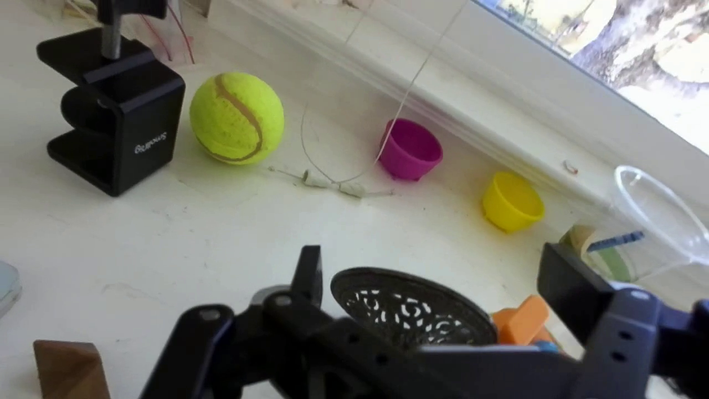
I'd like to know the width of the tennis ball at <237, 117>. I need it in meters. roughly 0.062 meters
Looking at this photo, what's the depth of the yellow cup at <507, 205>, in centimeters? roughly 38.4 centimeters
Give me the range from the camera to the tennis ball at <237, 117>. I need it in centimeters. roughly 26.5 centimeters
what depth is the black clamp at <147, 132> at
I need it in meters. roughly 0.229 meters
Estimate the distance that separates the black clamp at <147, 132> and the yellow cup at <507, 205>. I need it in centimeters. roughly 30.5 centimeters
